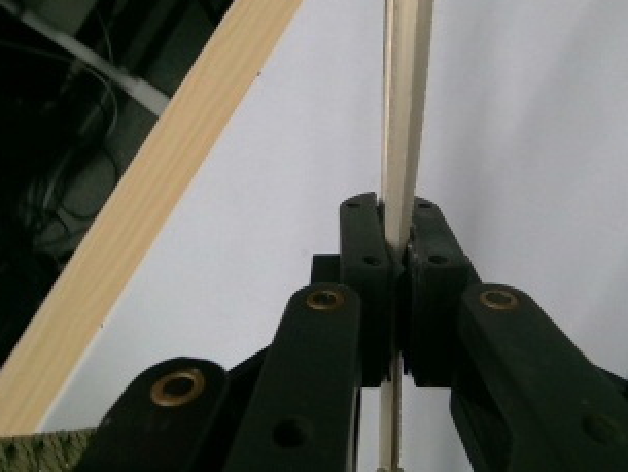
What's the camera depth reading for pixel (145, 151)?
38.6 cm.

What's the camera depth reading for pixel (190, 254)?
29.3 cm.

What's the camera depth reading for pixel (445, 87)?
22.7 cm.

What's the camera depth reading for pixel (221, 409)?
6.0 cm.

